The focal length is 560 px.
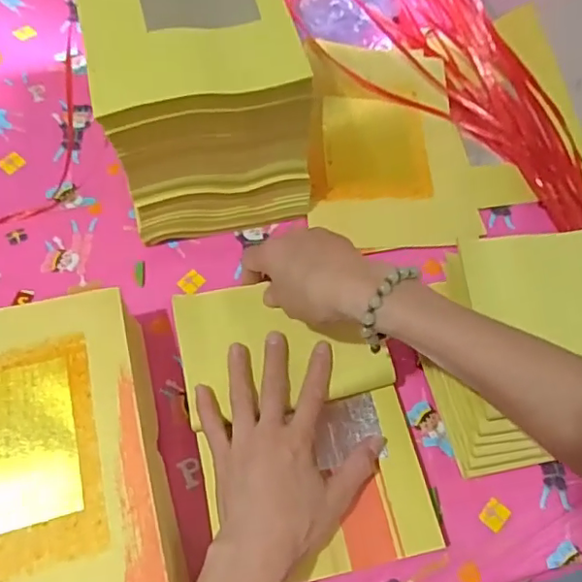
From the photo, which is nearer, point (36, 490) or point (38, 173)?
point (36, 490)

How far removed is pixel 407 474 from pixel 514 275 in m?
0.166

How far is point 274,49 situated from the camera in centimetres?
42.1

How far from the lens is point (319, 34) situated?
61.4 cm

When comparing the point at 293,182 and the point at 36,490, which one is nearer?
the point at 36,490

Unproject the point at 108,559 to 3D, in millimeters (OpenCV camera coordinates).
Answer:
(-110, 162, 336)

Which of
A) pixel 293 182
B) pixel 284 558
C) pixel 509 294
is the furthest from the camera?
pixel 293 182

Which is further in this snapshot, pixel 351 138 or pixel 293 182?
pixel 351 138

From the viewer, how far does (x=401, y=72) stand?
60.2cm

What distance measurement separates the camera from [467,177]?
569 millimetres

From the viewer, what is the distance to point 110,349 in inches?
15.83

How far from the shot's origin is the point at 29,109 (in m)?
0.588

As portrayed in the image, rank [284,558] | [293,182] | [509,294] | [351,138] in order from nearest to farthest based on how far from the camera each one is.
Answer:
[284,558] < [509,294] < [293,182] < [351,138]

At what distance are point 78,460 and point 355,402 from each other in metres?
0.206

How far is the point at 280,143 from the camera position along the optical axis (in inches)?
18.65

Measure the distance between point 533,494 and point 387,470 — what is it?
11.6cm

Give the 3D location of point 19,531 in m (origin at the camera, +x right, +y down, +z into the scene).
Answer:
(-0.166, 0.148, 0.344)

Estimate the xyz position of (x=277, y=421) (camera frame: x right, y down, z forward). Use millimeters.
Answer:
(-9, 95, 406)

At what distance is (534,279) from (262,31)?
27.2cm

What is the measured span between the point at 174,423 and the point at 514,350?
10.39 inches

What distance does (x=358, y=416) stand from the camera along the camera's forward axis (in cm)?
43.8

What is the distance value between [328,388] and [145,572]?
0.589ft

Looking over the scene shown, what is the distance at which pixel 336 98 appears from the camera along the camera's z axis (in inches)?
23.26
